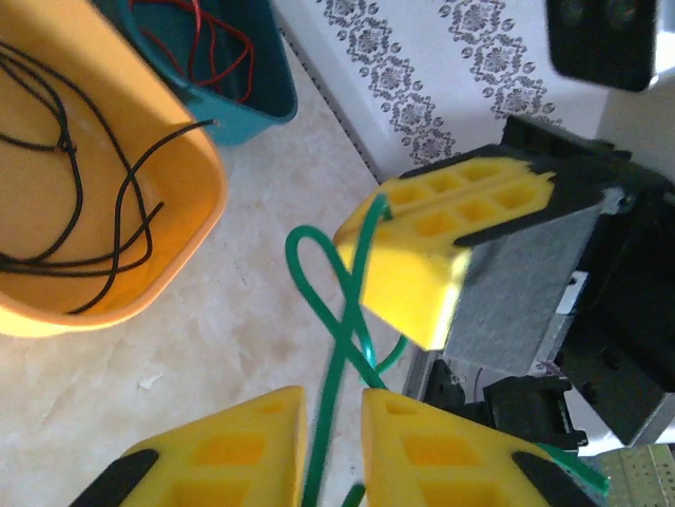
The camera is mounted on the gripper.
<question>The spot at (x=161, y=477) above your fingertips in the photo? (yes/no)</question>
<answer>No.</answer>
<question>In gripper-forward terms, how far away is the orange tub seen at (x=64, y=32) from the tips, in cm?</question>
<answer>The orange tub seen at (x=64, y=32): 20.7 cm.</answer>
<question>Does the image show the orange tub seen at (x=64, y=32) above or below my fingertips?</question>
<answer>The orange tub seen at (x=64, y=32) appears above the fingertips in the image.</answer>
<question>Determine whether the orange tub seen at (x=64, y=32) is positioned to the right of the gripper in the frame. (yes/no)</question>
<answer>no</answer>
